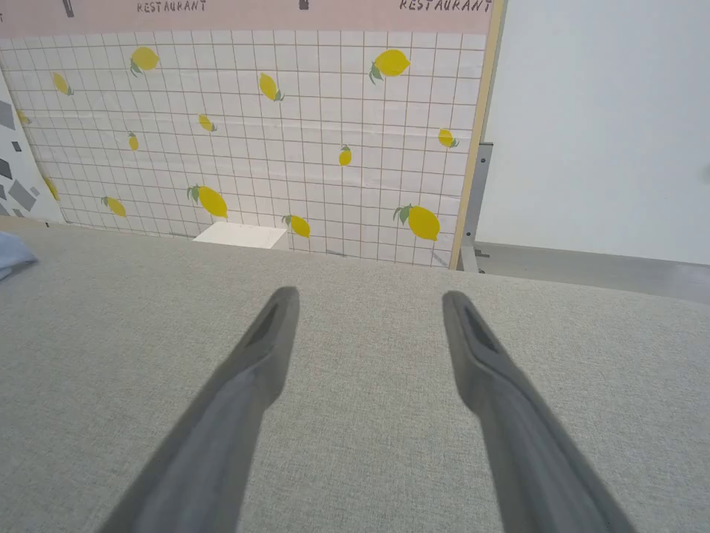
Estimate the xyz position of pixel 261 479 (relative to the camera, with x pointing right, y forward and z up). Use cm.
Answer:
(-5.4, 21.2, -12.5)

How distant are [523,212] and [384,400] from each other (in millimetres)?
915

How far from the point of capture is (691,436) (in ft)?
0.820

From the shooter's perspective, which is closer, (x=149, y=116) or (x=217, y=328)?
(x=217, y=328)

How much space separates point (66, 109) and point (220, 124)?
0.457m

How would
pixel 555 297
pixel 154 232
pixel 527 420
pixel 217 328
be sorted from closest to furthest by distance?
pixel 527 420 → pixel 217 328 → pixel 555 297 → pixel 154 232

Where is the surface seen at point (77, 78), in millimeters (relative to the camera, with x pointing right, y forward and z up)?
(-707, 901, 480)

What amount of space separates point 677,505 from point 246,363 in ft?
0.929

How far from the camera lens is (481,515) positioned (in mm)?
196

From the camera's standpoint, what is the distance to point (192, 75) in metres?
0.841

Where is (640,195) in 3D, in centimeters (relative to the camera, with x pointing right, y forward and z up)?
(74.5, 92.6, 18.6)

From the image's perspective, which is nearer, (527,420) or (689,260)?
(527,420)

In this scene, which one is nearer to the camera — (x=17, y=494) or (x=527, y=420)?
(x=527, y=420)

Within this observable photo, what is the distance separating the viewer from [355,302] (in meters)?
0.365

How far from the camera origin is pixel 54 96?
94.1 cm

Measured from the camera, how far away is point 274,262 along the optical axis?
17.28 inches

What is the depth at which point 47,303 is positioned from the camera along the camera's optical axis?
1.169ft

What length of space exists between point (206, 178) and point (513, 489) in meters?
1.043

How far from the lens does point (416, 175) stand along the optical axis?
2.789ft

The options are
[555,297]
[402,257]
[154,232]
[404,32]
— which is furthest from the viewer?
[154,232]

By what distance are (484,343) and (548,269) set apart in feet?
3.745

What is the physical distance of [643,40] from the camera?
76.4cm

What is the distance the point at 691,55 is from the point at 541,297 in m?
0.826
